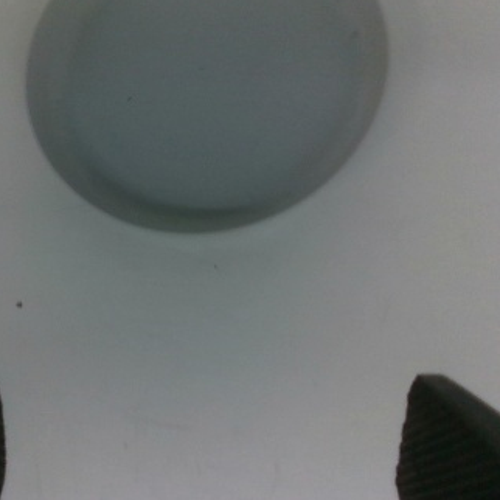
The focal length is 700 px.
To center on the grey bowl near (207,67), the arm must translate right.
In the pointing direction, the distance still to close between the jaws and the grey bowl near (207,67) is 11.2 inches.
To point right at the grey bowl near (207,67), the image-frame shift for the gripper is up.
